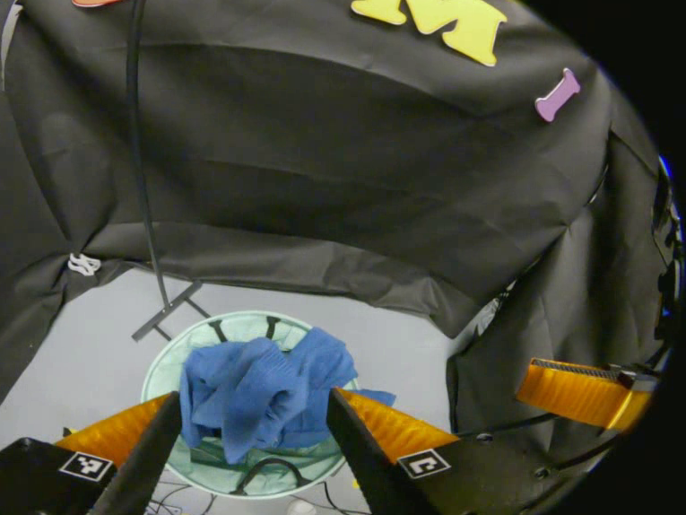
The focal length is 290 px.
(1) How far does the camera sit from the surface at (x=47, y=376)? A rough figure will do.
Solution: roughly 46 cm
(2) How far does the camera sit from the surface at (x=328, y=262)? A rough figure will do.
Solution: roughly 96 cm
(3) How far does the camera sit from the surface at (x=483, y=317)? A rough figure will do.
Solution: roughly 111 cm
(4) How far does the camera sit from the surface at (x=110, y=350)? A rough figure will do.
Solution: roughly 63 cm
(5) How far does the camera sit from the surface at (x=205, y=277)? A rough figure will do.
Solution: roughly 90 cm
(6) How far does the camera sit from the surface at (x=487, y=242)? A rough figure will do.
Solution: roughly 80 cm
